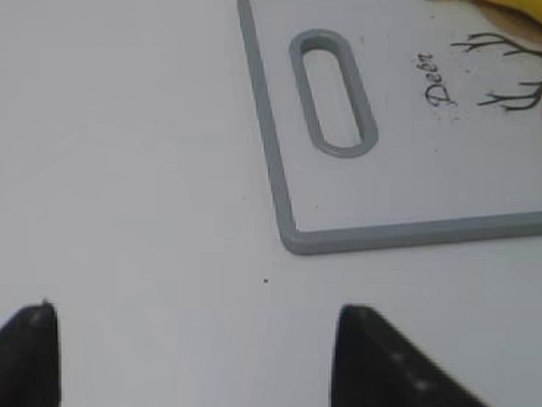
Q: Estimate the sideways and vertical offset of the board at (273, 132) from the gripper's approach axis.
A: Right: 5.2 cm / down: 6.0 cm.
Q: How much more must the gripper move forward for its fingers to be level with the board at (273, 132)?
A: 31.8 cm.
